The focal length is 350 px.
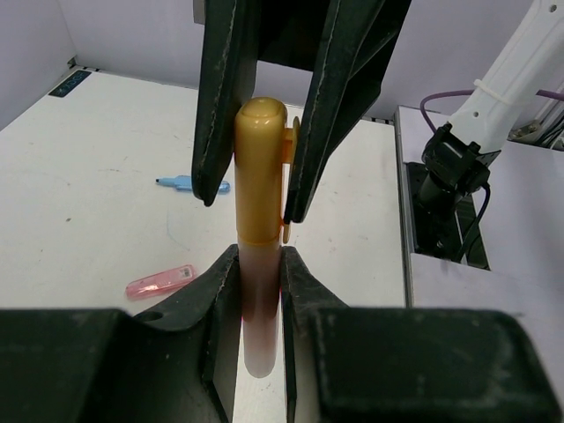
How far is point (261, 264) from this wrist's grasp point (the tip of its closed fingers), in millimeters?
29

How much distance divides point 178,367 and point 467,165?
48.7 cm

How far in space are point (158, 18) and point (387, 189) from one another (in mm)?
571

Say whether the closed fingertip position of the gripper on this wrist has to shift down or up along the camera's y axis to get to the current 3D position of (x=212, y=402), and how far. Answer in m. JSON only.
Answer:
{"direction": "down", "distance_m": 0.021}

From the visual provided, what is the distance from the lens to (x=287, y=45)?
0.14 m

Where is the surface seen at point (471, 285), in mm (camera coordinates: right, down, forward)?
(274, 99, 481)

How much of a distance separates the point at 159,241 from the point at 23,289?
16.9 centimetres

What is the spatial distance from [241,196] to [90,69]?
2.796ft

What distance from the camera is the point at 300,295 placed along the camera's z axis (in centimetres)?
8.9

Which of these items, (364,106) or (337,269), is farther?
(337,269)

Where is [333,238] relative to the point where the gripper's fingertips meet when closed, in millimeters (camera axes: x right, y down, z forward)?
(91, 18, 364)

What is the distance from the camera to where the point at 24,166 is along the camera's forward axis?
548 mm

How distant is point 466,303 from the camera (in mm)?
461

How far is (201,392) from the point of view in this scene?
61mm

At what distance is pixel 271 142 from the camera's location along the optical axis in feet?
0.30

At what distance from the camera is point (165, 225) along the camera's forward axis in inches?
19.65

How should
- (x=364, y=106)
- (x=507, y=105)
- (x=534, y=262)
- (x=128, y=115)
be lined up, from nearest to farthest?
(x=364, y=106)
(x=507, y=105)
(x=534, y=262)
(x=128, y=115)

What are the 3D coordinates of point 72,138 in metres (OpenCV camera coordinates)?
(-0.355, -0.133, 0.601)

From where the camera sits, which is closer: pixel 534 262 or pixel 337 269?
pixel 337 269

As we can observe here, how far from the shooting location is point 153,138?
621 millimetres

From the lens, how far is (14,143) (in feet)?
1.91

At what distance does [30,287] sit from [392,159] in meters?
0.60

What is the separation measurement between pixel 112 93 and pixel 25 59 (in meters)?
0.16

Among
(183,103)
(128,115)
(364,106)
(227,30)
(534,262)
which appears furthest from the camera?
(183,103)

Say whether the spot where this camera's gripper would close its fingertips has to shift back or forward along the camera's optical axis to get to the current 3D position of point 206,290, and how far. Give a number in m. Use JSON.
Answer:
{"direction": "back", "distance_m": 0.056}

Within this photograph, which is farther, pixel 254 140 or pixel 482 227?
pixel 482 227

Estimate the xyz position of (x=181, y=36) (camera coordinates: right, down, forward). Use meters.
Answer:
(-0.197, -0.373, 0.718)
